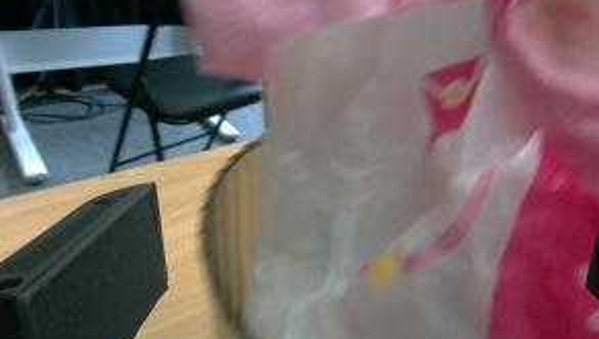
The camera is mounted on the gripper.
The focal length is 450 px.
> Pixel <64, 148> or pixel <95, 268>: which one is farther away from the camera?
Pixel <64, 148> is deeper.
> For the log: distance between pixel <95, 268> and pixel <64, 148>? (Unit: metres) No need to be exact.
Just about 1.9 metres.
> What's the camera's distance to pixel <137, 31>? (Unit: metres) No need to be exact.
Approximately 1.9 metres.
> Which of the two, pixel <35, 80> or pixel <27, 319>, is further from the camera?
Farther: pixel <35, 80>
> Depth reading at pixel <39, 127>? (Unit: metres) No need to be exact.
Roughly 1.9 metres from the viewpoint.
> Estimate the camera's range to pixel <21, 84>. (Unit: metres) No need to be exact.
It's about 2.0 metres away.
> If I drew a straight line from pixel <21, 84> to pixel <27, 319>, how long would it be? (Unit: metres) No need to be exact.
They're about 2.3 metres apart.
